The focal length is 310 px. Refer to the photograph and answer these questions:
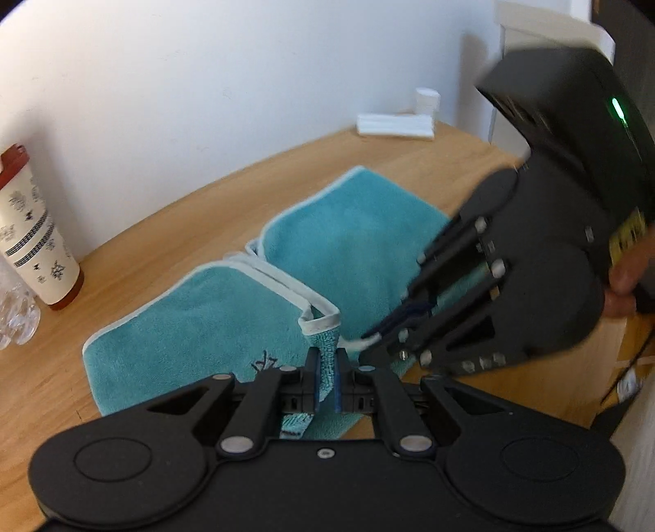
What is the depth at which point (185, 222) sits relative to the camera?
1.100 ft

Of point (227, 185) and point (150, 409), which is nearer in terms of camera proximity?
point (150, 409)

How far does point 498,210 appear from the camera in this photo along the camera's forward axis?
11.9cm

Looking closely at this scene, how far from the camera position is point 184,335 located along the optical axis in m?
0.216

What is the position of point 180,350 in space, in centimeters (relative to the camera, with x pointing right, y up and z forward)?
(-11.2, -5.7, 20.9)

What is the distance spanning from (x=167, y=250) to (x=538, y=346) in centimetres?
33.5

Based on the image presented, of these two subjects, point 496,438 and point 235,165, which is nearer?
point 496,438

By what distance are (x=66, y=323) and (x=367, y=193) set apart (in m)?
0.369

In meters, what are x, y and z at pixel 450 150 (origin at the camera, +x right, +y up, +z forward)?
(0.200, 0.204, 0.434)

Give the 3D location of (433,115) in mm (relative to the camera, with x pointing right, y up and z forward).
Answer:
(190, 289, 468)

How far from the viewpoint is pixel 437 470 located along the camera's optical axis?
0.161ft

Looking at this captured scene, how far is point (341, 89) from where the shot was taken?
0.443m

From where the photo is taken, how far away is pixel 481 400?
2.98 inches

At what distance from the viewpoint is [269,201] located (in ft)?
1.147

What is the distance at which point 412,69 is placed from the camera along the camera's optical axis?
49.9 cm

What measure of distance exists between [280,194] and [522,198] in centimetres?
29.6

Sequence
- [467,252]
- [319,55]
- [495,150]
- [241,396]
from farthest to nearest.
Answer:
1. [495,150]
2. [319,55]
3. [467,252]
4. [241,396]

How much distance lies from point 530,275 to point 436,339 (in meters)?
0.050

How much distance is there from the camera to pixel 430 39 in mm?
470

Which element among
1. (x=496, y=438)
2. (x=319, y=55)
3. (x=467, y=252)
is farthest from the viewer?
(x=319, y=55)

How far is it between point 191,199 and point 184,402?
0.354 meters

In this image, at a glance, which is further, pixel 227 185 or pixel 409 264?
pixel 227 185

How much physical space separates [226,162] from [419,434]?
16.81 inches
